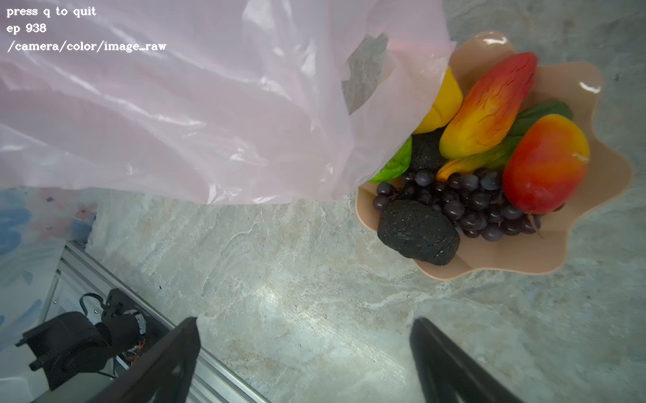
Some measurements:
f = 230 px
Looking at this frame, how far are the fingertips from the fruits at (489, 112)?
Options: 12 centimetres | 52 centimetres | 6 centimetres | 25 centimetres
25 centimetres
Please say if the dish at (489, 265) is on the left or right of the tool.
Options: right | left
right
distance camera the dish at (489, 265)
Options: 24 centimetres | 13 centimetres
24 centimetres
